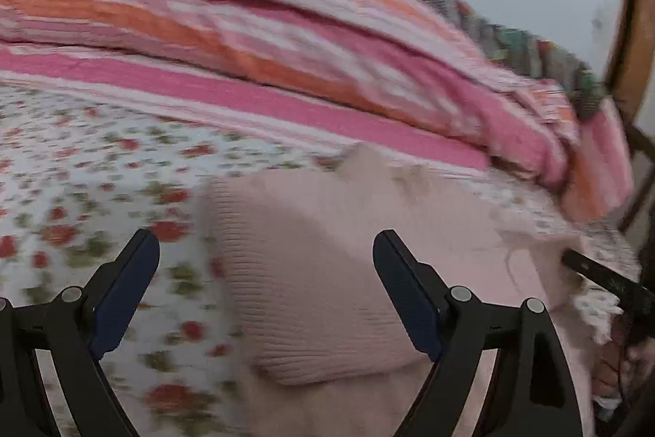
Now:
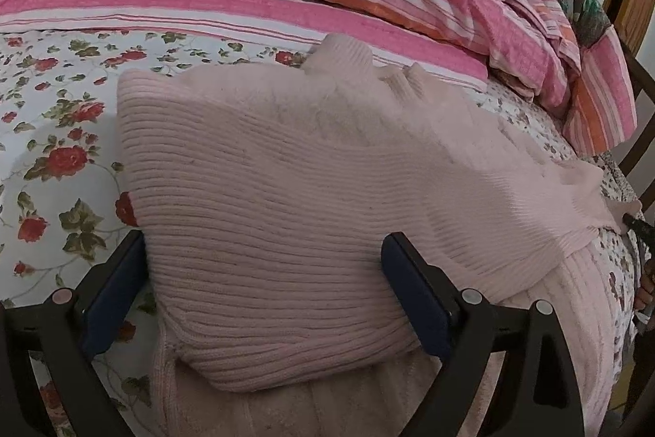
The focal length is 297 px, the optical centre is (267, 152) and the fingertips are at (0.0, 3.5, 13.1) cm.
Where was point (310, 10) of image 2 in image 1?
[342, 117]
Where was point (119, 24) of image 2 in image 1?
[188, 116]
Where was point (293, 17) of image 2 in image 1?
[328, 124]
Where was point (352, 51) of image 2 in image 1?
[374, 159]
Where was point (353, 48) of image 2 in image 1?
[375, 156]
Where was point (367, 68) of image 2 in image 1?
[384, 173]
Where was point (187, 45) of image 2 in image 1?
[246, 145]
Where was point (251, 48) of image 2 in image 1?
[296, 151]
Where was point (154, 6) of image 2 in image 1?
[216, 105]
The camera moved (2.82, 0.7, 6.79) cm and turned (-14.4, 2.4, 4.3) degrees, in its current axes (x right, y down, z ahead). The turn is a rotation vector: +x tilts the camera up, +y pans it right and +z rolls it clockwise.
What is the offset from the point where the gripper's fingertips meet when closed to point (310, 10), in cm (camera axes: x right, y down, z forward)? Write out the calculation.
Same point in image 1: (342, 117)
Lens distortion: too large to triangulate
Depth by eye ≈ 30.2 cm
Right of the camera ≈ 4.9 cm
Down from the camera ≈ -15.9 cm
From the fingertips = (right, down, depth) − fingertips = (4.9, -15.9, 30.2) − (0.0, 3.5, 13.1) = (4.9, -19.4, 17.1) cm
Would the fingertips close on that exact spot? no
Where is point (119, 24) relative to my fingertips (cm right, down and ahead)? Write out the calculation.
Same point in image 1: (188, 116)
Lens distortion: too large to triangulate
Depth by eye ≈ 22.6 cm
Right of the camera ≈ -13.3 cm
Down from the camera ≈ -11.6 cm
From the fingertips = (right, down, depth) − fingertips = (-13.3, -11.6, 22.6) − (0.0, 3.5, 13.1) = (-13.3, -15.1, 9.5) cm
Would the fingertips close on that exact spot? no
